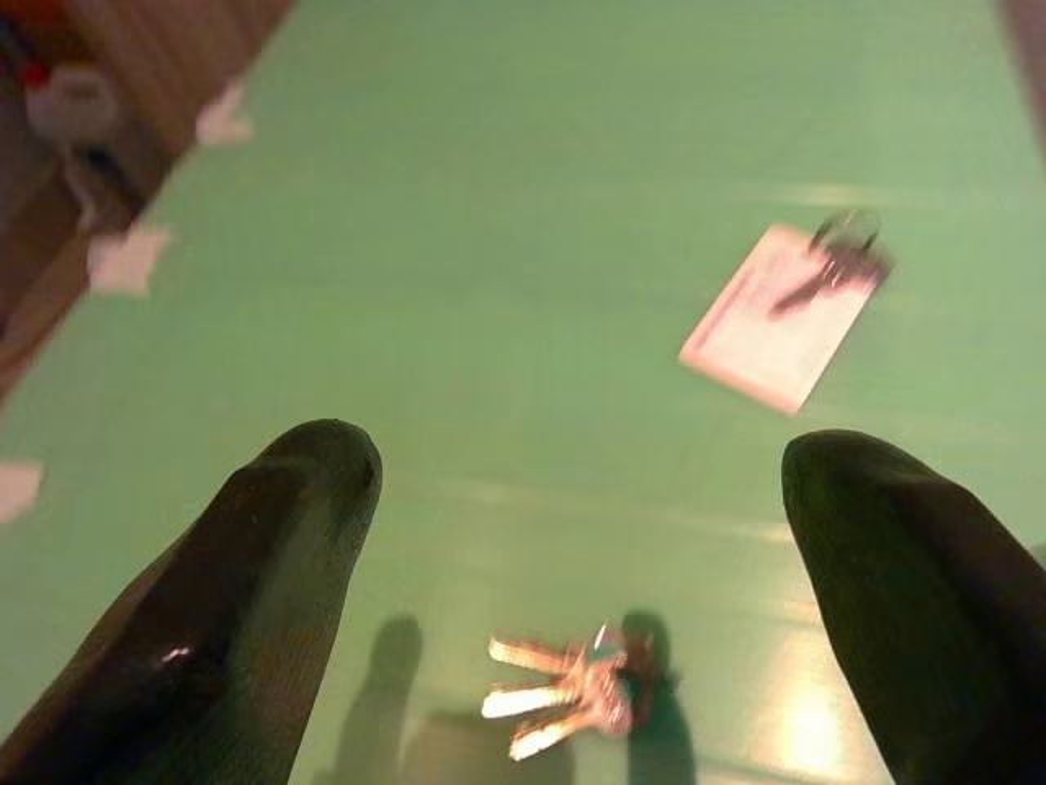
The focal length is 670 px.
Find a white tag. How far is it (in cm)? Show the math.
Position in the image: (772, 355)
Endpoints: (726, 286), (831, 356)
Apparent size = √((831 − 726)² + (356 − 286)²) = 126 px
Real size ≈ 5.7 cm
Depth = focal length × real size ÷ apparent size = 670 × 5.7 ÷ 126 = 30.3 cm
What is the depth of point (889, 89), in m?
0.376
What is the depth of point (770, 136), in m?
0.367
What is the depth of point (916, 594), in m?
0.070
